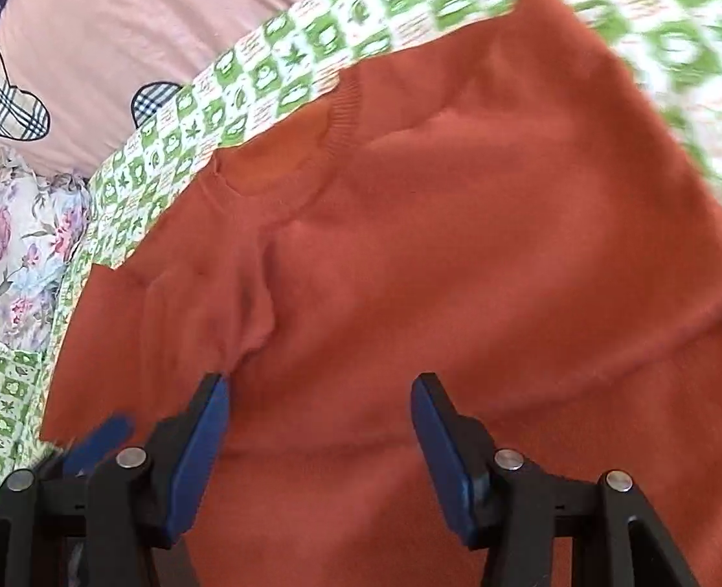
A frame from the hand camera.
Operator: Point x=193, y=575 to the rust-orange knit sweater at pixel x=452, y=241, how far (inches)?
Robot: Around 9 in.
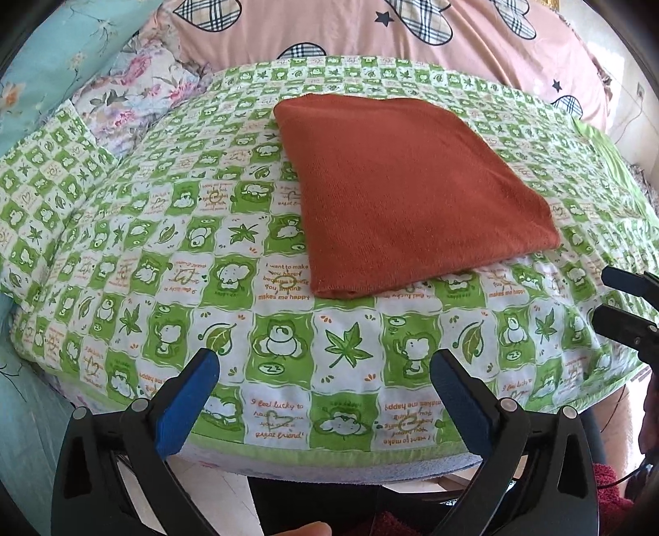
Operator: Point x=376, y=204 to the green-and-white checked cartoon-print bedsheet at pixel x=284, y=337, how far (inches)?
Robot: Around 5 in.
